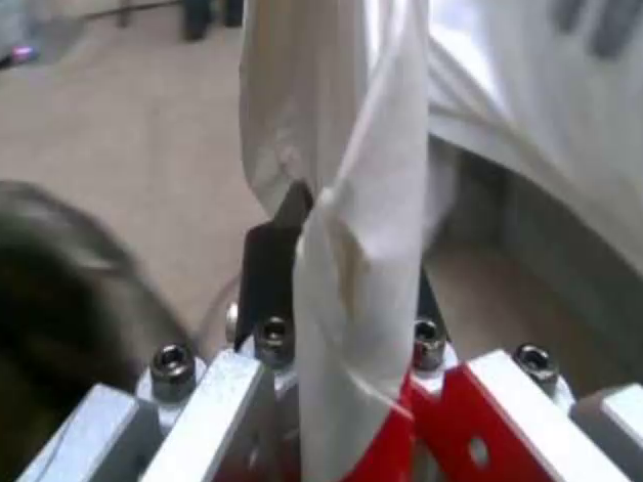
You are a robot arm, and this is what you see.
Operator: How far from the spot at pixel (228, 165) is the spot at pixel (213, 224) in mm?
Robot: Straight-line distance, the spot at pixel (213, 224) to the spot at pixel (228, 165): 184 millimetres.
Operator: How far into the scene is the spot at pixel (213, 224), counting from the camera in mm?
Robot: The camera is separated from the spot at pixel (213, 224) by 1057 millimetres.
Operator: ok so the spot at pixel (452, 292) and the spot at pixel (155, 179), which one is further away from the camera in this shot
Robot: As for the spot at pixel (452, 292) and the spot at pixel (155, 179), the farther away is the spot at pixel (155, 179).
